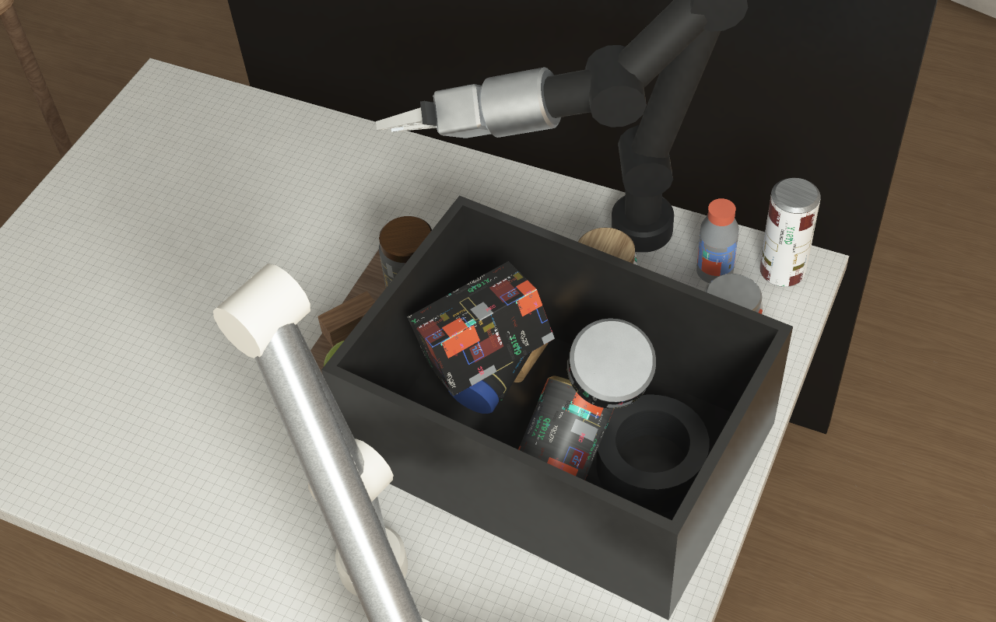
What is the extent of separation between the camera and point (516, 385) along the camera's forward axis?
148.8cm

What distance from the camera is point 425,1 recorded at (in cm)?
185.6

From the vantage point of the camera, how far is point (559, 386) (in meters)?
1.344

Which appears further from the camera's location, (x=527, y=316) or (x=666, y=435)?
(x=666, y=435)

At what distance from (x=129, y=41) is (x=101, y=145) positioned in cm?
125.2

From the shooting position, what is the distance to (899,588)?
6.691 feet

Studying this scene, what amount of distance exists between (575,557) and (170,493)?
441mm

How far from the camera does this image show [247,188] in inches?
67.05

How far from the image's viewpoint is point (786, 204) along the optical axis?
1.459 m

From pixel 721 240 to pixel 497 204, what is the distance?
0.300m

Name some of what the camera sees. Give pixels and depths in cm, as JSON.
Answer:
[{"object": "block", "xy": [344, 318], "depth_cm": 152.6}]

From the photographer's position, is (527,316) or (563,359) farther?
(563,359)

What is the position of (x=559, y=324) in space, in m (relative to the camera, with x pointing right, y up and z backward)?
(0.068, -0.015, -1.502)

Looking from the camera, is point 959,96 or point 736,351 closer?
point 736,351

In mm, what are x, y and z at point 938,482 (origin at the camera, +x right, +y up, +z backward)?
(702, -274, -2149)

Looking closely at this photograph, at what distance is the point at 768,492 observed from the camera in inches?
84.81

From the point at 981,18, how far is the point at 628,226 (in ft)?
5.260

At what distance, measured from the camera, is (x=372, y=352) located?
137.0cm
